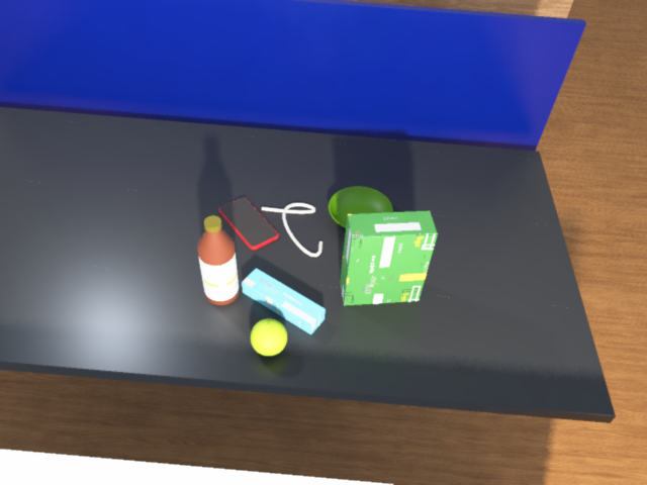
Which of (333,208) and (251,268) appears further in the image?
(333,208)

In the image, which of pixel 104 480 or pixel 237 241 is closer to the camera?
pixel 104 480

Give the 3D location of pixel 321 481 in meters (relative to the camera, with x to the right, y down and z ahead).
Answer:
(-0.002, 0.309, 0.747)

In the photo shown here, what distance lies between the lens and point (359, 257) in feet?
3.451

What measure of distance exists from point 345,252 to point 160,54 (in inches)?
29.76

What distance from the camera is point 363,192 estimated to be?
1.356m

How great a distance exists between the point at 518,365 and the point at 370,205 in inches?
19.09

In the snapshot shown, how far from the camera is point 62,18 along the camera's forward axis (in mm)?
1403

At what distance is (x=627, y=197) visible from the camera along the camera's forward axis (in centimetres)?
250.9

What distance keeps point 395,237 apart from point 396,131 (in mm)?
632

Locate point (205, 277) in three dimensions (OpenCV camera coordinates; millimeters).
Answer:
(-222, 66, 1092)

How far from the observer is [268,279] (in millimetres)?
1150

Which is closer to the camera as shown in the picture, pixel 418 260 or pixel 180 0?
pixel 418 260

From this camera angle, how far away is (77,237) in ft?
4.090

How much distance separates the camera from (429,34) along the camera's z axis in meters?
1.367

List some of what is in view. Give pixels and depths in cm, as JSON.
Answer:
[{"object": "bottle", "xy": [217, 263], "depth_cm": 105.1}, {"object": "box", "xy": [283, 300], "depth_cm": 111.7}, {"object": "phone", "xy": [249, 223], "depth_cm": 128.8}]

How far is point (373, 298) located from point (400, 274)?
8.5cm

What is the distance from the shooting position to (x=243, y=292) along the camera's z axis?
45.98 inches
